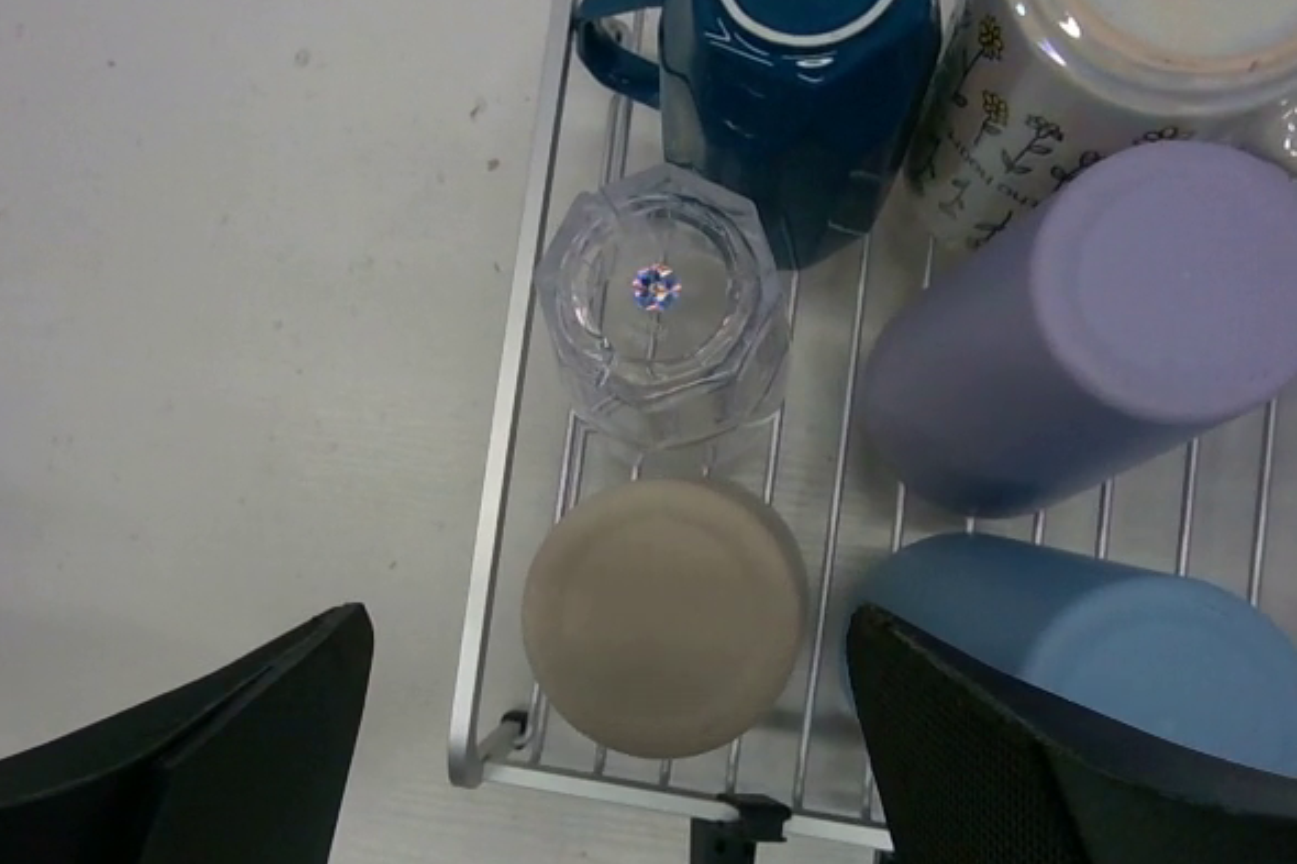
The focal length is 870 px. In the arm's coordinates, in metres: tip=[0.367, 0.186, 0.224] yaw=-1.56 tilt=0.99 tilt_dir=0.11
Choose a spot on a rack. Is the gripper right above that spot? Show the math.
Rack: pixel (1188, 517)
Where the gripper would land: (629, 605)
Error right in the picture ≈ 0.192 m
Error up in the picture ≈ 0.031 m
Picture right, in the arm's axes = (cos(yaw), sin(yaw)) = (cos(-1.56), sin(-1.56)) = (0.011, -1.000)
Picture up, in the arm's axes = (-sin(yaw), cos(yaw)) = (1.000, 0.011)
Move = error right * picture right + error up * picture up = 0.192 * (0.011, -1.000) + 0.031 * (1.000, 0.011) = (0.033, -0.192) m
Target = tip + move = (0.367, 0.186) + (0.033, -0.192) = (0.400, -0.006) m
Distance to move = sqrt(0.033^2 + (-0.192)^2) = 0.195 m
Lined up (within 0.02 m)? 0.195 >= 0.02, so no
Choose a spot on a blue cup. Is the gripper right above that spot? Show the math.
Blue cup: pixel (785, 89)
Where the gripper would land: (629, 605)
Error right in the picture ≈ 0.036 m
Error up in the picture ≈ 0.125 m
Picture right, in the arm's axes = (cos(yaw), sin(yaw)) = (cos(-1.56), sin(-1.56)) = (0.011, -1.000)
Picture up, in the arm's axes = (-sin(yaw), cos(yaw)) = (1.000, 0.011)
Move = error right * picture right + error up * picture up = 0.036 * (0.011, -1.000) + 0.125 * (1.000, 0.011) = (0.125, -0.035) m
Target = tip + move = (0.367, 0.186) + (0.125, -0.035) = (0.492, 0.151) m
Distance to move = sqrt(0.125^2 + (-0.035)^2) = 0.130 m
Lined up (within 0.02 m)? 0.130 >= 0.02, so no
